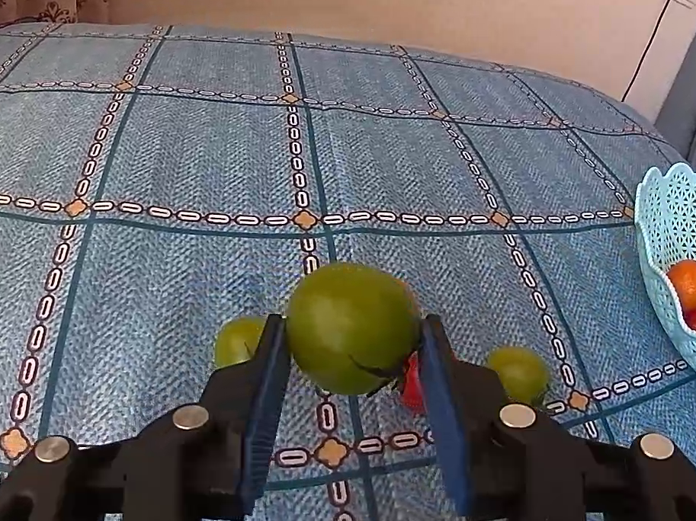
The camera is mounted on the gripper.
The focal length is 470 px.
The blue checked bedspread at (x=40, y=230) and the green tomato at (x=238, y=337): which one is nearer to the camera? the green tomato
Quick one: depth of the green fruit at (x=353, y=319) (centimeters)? approx. 11 centimeters
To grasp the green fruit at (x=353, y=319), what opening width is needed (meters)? approx. 0.03 meters
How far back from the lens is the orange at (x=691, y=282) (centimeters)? approx. 23 centimeters
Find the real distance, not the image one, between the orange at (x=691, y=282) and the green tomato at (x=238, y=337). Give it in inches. approx. 10 inches
